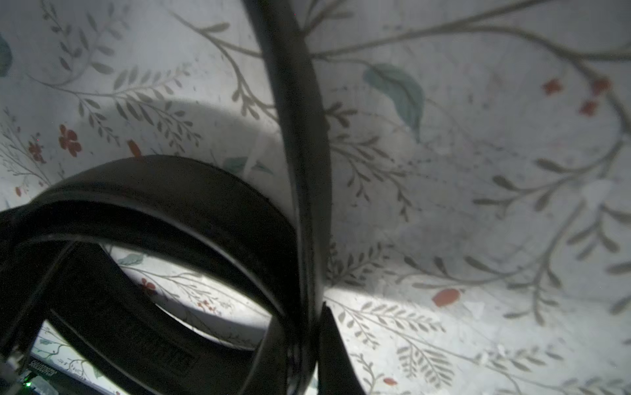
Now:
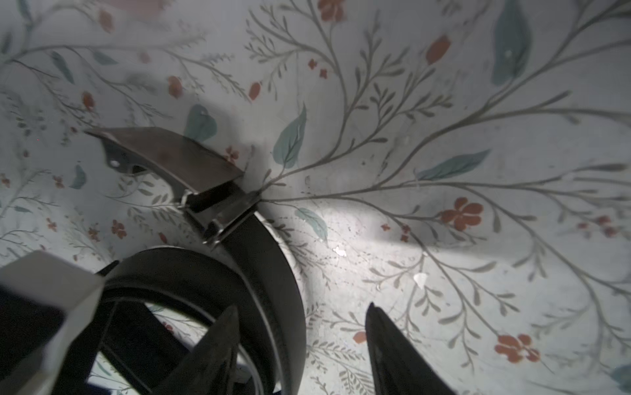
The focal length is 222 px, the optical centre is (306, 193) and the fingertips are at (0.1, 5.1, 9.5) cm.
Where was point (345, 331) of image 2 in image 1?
[421, 287]
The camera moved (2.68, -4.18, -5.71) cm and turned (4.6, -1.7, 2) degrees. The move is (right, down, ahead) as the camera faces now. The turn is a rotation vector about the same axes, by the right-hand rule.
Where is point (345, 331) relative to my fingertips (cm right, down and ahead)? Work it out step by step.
In image 1: (421, 287)
Lens distortion: small
Without the rotation = (421, 287) rotated by (-4.6, 1.7, -2) degrees = (438, 306)
Shift in x = 438 - 345 = 93 px
Pixels from centre = 438 - 306 = 132 px
Depth = (focal length * move right - pixels from centre * move ahead) / shift = (222 * 2.68 - 132 * (-5.71)) / 93 = (594.96 - (-753.72)) / 93 = 1348.68 / 93 = 14.5 cm
Right of the camera ~ 2.6 cm
Down from the camera ~ 8.4 cm
Offset = (right, down, depth) - fingertips = (2.6, 8.4, 14.5) - (0.1, 5.1, 9.5) = (2.5, 3.3, 5.0) cm
Would the fingertips close on that exact spot? no
